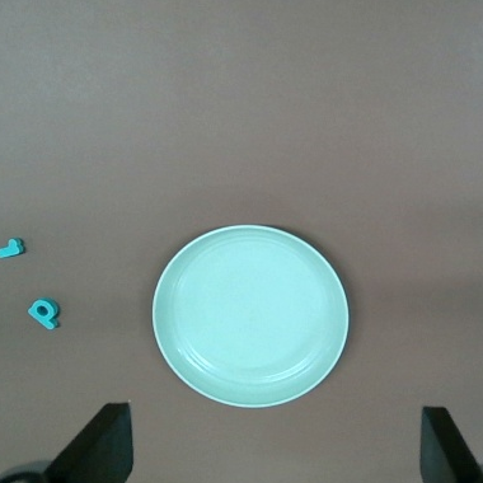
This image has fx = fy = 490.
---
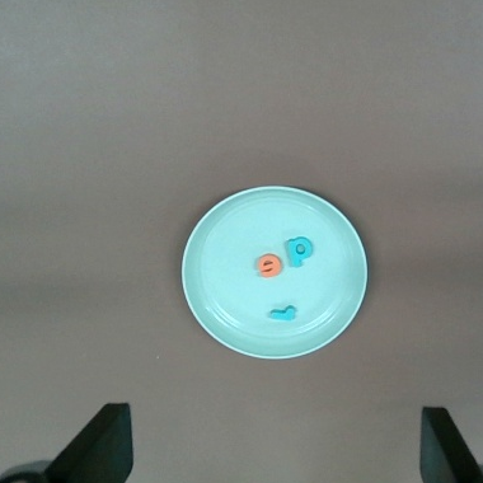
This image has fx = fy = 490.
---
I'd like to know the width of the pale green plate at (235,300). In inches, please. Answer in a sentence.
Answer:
The span of the pale green plate at (235,300) from edge to edge is 7.8 inches.
